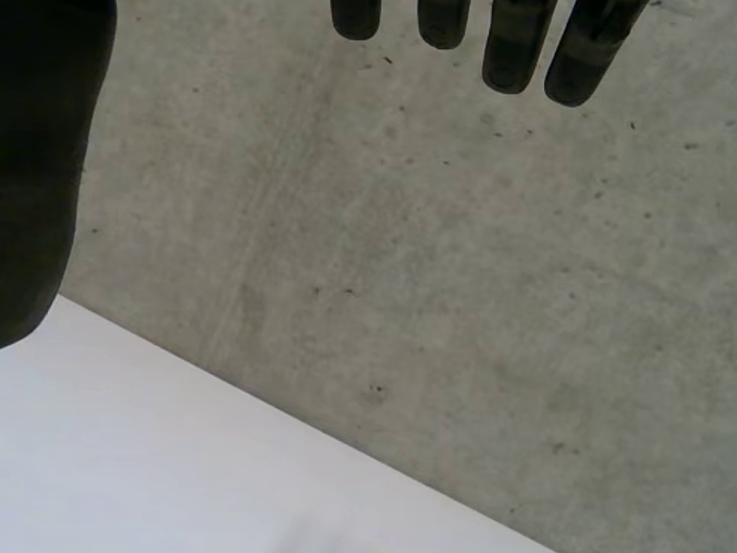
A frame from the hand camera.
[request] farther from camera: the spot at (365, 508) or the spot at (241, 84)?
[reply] Probably the spot at (241, 84).
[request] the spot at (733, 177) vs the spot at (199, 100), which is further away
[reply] Farther: the spot at (199, 100)
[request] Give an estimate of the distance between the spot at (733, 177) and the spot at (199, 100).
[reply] Just about 58.7 cm.
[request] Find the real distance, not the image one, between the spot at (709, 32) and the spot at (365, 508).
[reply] Somewhere around 57.5 cm.
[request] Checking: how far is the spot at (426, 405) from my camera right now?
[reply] Its depth is about 68.2 cm.
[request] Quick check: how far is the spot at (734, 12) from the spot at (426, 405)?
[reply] Approximately 50.5 cm.
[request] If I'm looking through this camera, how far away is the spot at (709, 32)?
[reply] 58.8 cm, roughly.
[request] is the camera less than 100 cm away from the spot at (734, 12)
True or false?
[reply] true
